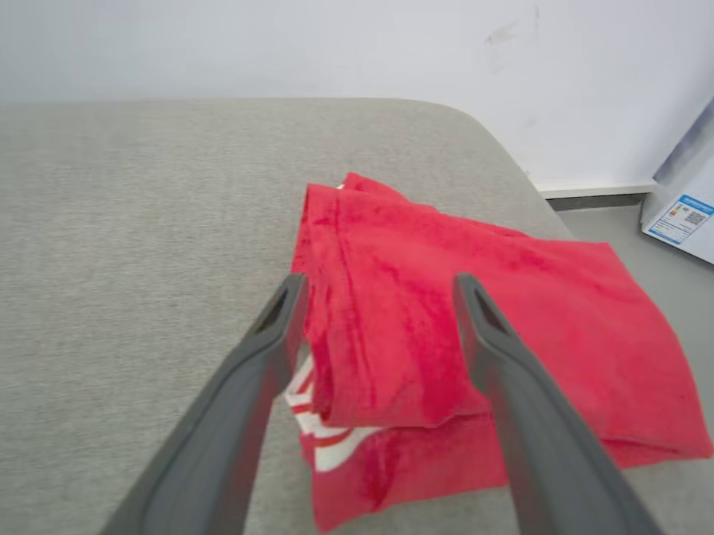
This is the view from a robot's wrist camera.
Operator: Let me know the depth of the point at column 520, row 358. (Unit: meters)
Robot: 0.077
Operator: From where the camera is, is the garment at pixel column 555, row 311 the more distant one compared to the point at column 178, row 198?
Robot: No
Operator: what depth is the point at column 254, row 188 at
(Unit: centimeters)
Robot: 26.3
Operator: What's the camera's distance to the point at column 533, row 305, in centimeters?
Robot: 18.6
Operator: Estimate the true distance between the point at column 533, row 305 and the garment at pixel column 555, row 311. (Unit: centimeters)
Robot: 1.1
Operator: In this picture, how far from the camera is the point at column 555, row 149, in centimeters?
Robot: 69.3
